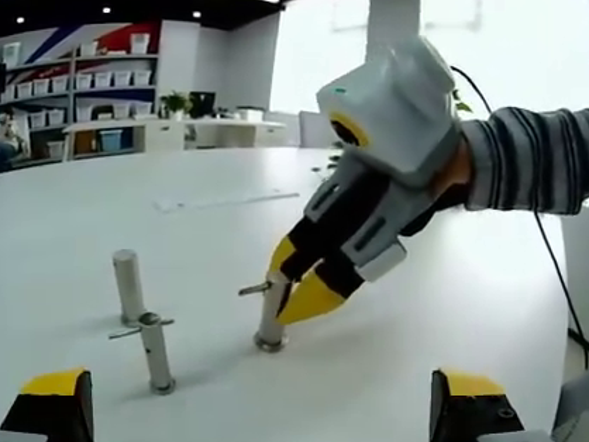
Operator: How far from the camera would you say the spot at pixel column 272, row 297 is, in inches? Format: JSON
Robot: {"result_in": 8.1}
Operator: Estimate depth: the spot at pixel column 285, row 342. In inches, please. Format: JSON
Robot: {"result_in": 8.9}
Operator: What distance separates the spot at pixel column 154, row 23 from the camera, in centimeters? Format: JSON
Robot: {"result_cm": 414.7}
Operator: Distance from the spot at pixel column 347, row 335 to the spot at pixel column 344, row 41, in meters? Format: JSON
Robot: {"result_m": 3.785}
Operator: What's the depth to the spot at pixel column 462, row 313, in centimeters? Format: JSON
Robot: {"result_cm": 30.4}
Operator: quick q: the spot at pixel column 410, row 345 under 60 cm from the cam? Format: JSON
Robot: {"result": true}
